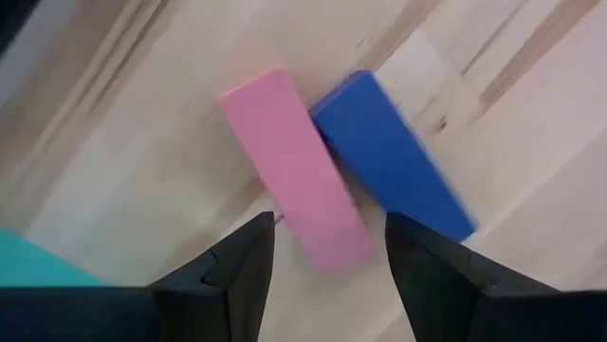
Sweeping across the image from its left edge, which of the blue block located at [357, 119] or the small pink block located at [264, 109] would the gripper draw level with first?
the small pink block
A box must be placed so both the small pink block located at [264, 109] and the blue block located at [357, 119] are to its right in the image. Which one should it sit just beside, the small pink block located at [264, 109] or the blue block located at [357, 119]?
the small pink block
